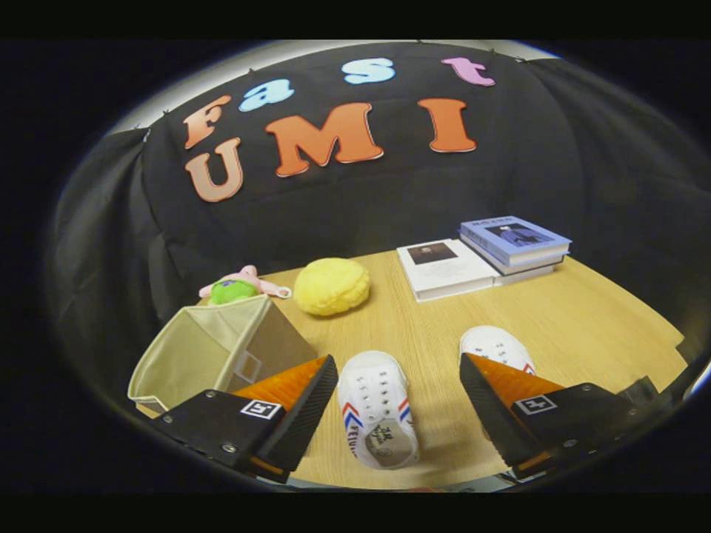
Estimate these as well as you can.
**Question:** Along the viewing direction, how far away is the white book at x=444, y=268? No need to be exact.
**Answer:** I'd say 50 cm.

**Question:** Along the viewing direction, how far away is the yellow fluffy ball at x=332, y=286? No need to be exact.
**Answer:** I'd say 44 cm.

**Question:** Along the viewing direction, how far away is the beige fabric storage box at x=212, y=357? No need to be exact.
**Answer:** I'd say 33 cm.

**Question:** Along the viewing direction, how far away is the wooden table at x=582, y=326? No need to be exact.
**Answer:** I'd say 24 cm.

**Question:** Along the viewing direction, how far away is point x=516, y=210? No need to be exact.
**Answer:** I'd say 74 cm.

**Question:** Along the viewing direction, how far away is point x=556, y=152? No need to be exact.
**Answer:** I'd say 60 cm.

